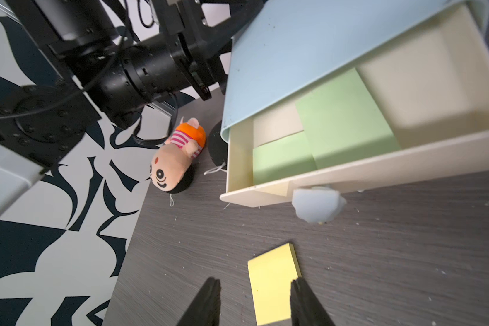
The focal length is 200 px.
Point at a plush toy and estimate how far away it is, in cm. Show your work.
Pixel: (172, 170)
Edge pixels: (164, 191), (190, 119)
Span in the image = √((190 - 164)² + (191 - 119)²) = 77 px
Physical span ≈ 17.7 cm
Depth = focal length · physical span / span in the image = 200 · 17.7 / 77 = 46.0 cm
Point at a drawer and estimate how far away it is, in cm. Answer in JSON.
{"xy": [431, 78], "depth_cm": 14.2}
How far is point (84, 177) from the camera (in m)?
0.617
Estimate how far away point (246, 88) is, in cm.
17.1
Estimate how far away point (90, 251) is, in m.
0.614
